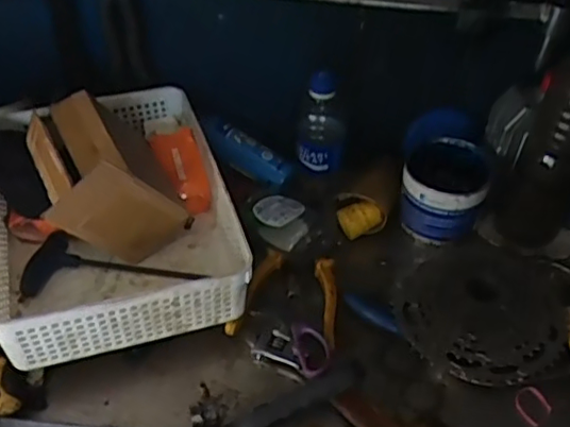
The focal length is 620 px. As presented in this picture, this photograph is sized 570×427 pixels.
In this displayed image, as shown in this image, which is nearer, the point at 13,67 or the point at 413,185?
the point at 413,185

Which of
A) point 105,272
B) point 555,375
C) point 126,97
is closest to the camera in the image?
point 555,375

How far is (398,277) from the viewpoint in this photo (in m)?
0.699

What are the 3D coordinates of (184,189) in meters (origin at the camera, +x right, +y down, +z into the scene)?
(-0.120, -0.029, 0.749)

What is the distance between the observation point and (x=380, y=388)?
606mm

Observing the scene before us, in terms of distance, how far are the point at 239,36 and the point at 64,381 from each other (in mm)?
433

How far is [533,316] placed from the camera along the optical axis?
63.6 cm

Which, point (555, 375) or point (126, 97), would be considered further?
point (126, 97)

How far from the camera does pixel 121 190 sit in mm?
616

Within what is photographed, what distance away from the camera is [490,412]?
23.45 inches

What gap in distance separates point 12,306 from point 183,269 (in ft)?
0.580

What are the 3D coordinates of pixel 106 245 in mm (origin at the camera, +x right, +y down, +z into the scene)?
(-188, 34, 665)

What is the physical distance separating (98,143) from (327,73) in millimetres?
279

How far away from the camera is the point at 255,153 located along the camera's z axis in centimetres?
81.3

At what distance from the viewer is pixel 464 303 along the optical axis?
62.1 cm

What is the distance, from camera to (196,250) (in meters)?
0.721

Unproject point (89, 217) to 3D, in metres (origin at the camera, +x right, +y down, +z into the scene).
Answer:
(-0.193, 0.004, 0.624)

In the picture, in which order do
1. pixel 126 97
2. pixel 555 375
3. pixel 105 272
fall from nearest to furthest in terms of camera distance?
1. pixel 555 375
2. pixel 105 272
3. pixel 126 97

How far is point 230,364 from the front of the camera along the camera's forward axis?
0.650 m

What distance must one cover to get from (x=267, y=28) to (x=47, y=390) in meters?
0.458

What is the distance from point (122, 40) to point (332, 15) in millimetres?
259

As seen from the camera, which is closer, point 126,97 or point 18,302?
point 18,302

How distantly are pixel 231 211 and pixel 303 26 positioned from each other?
23.7cm
